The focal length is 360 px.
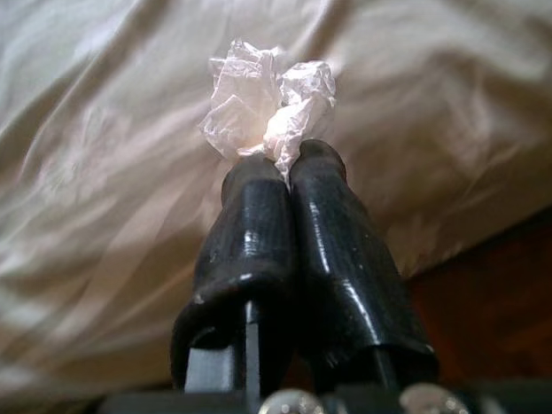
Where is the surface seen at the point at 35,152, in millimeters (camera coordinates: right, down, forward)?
(-144, -33, 209)

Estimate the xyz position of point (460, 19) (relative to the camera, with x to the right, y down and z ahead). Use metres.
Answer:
(0.126, -0.128, 0.237)

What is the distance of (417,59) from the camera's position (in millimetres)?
228

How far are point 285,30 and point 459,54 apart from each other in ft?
0.383

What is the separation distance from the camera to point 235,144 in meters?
0.106

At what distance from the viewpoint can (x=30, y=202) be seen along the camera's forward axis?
199mm

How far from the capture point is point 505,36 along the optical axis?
9.17 inches

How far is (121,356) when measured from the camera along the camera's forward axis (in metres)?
0.217

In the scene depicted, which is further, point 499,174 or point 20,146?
point 499,174

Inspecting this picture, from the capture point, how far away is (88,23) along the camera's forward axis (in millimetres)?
250

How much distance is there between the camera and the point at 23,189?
0.201 meters

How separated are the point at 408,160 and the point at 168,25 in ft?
0.624

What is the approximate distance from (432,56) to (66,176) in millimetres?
241

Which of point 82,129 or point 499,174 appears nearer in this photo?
point 82,129

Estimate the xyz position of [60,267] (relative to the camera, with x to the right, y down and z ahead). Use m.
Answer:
(-0.121, 0.034, 0.197)

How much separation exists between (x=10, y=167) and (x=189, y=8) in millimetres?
159

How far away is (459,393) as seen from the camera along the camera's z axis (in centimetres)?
5.2

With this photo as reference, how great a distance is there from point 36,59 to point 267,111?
0.225 m

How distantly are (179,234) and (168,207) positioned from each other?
1.7 centimetres

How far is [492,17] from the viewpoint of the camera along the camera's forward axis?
0.237 meters

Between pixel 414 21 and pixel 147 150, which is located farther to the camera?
pixel 414 21
